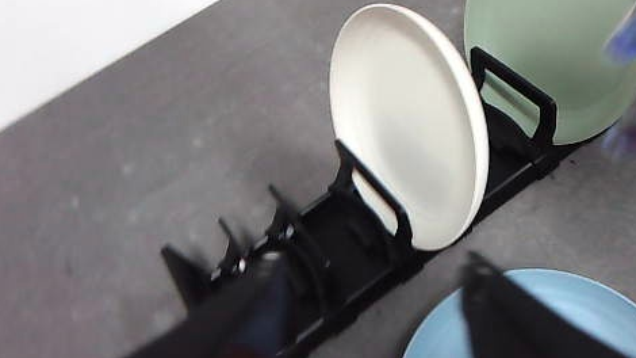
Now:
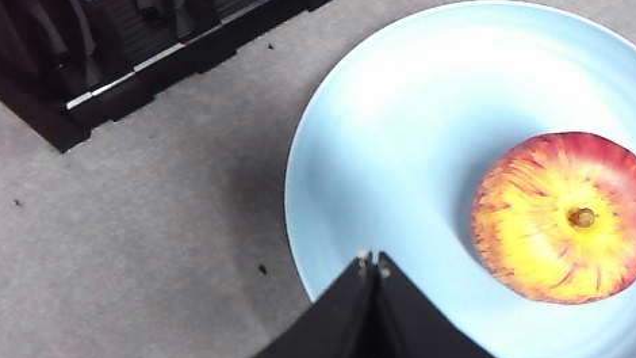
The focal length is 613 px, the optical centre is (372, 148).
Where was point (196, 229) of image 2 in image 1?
out of view
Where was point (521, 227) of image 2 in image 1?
out of view
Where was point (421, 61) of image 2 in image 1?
hidden
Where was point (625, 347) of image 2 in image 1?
out of view
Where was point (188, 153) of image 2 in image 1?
out of view
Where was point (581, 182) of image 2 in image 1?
out of view
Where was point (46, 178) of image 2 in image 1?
out of view
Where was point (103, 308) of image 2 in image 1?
out of view
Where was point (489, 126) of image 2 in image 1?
out of view
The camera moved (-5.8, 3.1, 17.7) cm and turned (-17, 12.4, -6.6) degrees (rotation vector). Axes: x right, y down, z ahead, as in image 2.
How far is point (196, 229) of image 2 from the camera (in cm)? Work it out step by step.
Match in image 1: out of view, so can't triangulate
Depth by eye ≈ 29.6 cm
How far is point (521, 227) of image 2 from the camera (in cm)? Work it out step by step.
Match in image 1: out of view, so can't triangulate
Depth by eye ≈ 25.1 cm
